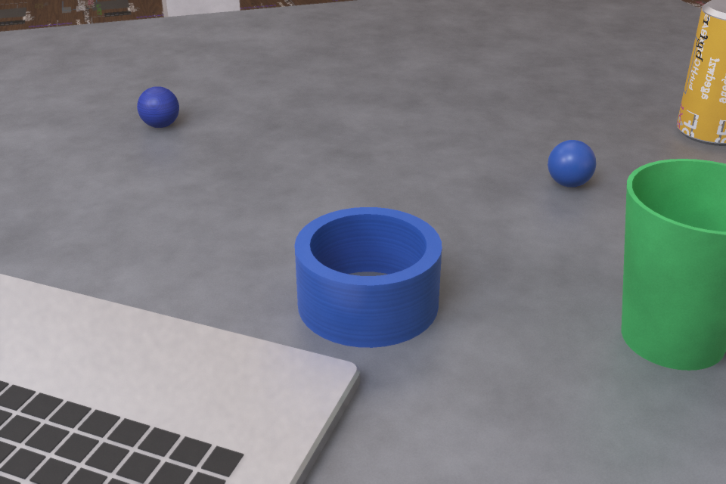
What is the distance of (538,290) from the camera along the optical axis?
1.886ft

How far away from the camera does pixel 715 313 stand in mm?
473

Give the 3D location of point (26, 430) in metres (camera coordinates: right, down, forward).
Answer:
(-0.181, 0.101, 0.442)

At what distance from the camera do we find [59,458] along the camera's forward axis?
1.399ft

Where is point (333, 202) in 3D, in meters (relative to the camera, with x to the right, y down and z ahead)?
(-0.024, -0.033, 0.681)

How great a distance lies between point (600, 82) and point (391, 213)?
1.473 feet

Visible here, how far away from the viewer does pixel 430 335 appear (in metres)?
0.53

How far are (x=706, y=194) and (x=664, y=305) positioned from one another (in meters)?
0.09

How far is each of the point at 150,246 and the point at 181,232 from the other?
0.03m

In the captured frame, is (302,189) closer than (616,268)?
No

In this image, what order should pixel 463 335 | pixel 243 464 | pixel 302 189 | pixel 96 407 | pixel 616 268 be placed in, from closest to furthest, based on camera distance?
pixel 243 464
pixel 96 407
pixel 463 335
pixel 616 268
pixel 302 189

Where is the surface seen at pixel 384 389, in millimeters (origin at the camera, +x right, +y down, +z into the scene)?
(13, 87, 489)

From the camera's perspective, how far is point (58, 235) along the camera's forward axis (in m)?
0.64

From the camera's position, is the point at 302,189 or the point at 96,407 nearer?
the point at 96,407

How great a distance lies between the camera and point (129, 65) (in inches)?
37.73

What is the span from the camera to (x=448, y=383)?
19.40 inches

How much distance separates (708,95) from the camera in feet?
2.47

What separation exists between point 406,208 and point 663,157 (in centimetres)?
25.6

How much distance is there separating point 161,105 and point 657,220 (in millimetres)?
497

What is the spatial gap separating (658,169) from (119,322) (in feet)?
1.15

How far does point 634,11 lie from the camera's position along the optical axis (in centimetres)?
113.8

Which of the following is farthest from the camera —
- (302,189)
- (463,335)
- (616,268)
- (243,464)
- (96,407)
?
(302,189)
